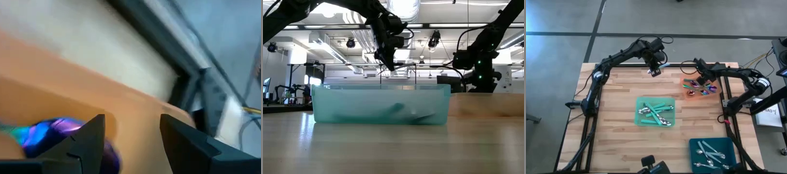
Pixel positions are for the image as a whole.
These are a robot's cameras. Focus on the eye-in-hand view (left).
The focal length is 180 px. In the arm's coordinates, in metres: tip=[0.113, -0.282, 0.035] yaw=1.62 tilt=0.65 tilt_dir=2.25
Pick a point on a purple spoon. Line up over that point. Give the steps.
Purple spoon: at (60, 131)
Where the gripper would land: (102, 115)
Error right in the picture ~ -0.037 m
Error up in the picture ~ -0.008 m
Picture right, in the arm's axes = (cos(yaw), sin(yaw)) = (cos(1.62), sin(1.62)) = (-0.049, 0.999)
Picture up, in the arm's axes = (-sin(yaw), cos(yaw)) = (-0.999, -0.049)
Move = error right * picture right + error up * picture up = -0.037 * (-0.049, 0.999) + (-0.008) * (-0.999, -0.049) = (0.010, -0.037) m
Goal = tip + move = (0.113, -0.282) + (0.010, -0.037) = (0.123, -0.319) m
Length of the move = sqrt(0.010**2 + (-0.037)**2) = 0.038 m
Lined up before moving (within 0.02 m)? 0.038 >= 0.02, so no
